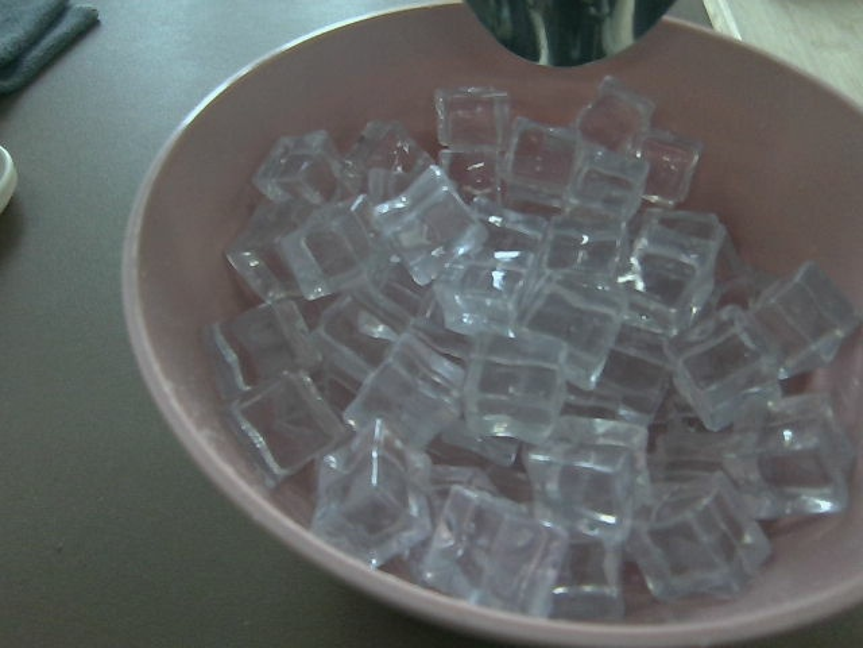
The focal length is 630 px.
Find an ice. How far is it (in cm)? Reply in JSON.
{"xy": [492, 556], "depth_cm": 14.2}
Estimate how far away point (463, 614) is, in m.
0.096
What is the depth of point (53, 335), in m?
0.251
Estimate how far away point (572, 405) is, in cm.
17.8
